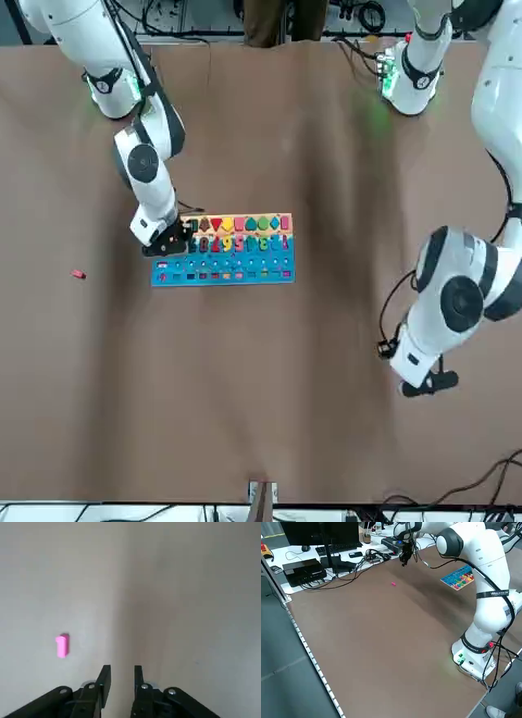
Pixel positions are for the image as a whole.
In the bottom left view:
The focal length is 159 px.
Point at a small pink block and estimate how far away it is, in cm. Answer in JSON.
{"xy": [62, 645], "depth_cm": 26.5}
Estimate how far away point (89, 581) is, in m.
0.257
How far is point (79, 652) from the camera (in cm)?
27.7
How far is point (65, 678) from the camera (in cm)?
28.6
